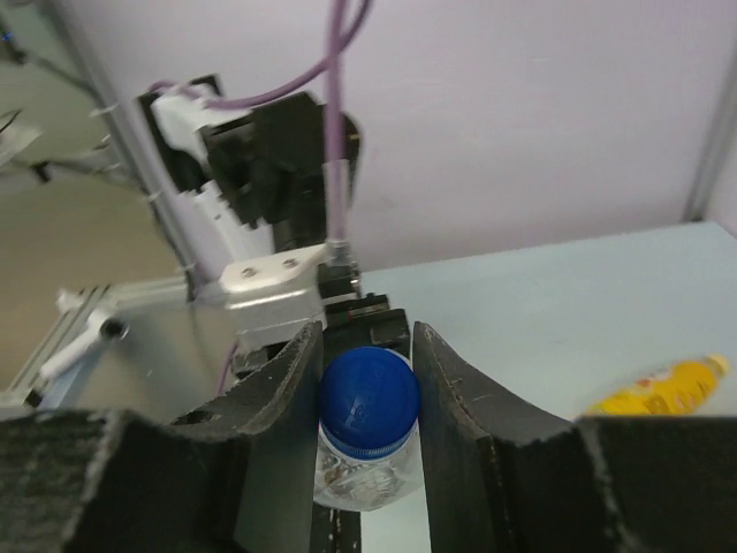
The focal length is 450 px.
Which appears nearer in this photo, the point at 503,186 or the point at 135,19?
the point at 135,19

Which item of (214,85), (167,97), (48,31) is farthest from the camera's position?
(48,31)

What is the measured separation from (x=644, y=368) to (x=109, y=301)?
990 millimetres

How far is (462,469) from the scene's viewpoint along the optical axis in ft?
0.232

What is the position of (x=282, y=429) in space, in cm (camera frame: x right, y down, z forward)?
(-1.7, 2.8, 8.3)

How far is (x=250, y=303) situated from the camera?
0.638ft

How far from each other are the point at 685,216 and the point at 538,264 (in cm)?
35.6

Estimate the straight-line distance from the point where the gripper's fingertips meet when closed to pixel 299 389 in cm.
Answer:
5.3

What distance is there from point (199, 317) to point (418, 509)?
21.64 inches

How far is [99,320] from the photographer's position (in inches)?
32.19

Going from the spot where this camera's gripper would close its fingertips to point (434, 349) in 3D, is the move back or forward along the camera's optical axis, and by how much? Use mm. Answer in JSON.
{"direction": "back", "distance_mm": 35}

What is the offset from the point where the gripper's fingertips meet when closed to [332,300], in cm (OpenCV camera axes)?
(-1.8, -0.7, 6.1)

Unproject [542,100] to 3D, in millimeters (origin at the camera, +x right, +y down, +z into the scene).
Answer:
(286, -302, 756)

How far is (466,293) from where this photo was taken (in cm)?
80.2

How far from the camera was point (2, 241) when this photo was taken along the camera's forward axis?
2.892ft

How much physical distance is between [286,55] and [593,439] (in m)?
0.765

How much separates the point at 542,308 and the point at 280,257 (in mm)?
627

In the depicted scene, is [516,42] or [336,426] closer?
[336,426]

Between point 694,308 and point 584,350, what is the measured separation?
20.1cm

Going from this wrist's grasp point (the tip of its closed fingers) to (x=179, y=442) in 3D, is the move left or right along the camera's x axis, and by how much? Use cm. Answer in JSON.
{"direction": "left", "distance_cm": 1.7}

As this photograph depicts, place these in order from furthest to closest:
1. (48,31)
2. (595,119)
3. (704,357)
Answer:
(595,119)
(48,31)
(704,357)

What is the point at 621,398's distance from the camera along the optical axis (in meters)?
0.524

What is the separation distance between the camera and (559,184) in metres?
0.858

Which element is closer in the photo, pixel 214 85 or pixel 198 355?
pixel 214 85

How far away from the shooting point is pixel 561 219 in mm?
907

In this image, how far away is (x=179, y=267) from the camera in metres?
0.917

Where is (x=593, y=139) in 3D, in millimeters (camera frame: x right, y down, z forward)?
(395, -250, 803)
